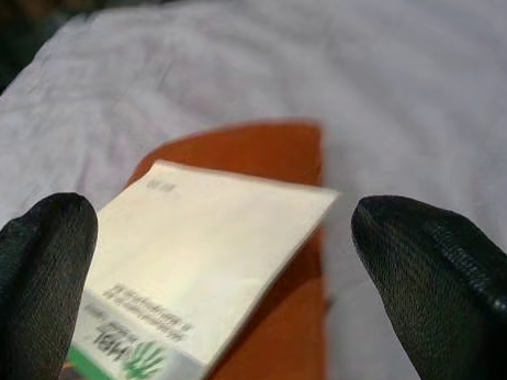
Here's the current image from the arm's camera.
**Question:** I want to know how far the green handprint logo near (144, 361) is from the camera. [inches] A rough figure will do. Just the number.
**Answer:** 10

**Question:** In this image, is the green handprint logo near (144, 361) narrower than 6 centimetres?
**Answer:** yes

